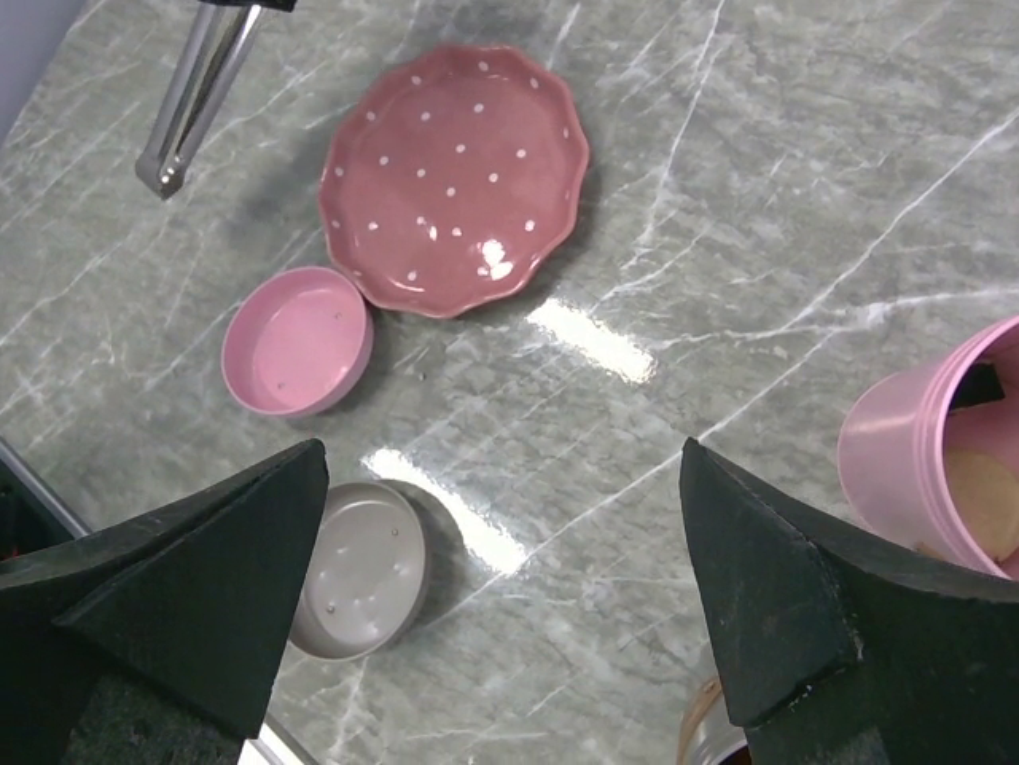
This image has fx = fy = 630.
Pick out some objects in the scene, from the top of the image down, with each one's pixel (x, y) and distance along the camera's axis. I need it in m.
1. metal tongs: [222, 34]; 0.369 m
2. pink polka dot plate: [460, 171]; 0.438 m
3. pink bowl: [300, 341]; 0.456 m
4. pink bucket: [892, 443]; 0.252 m
5. gray bowl: [366, 580]; 0.422 m

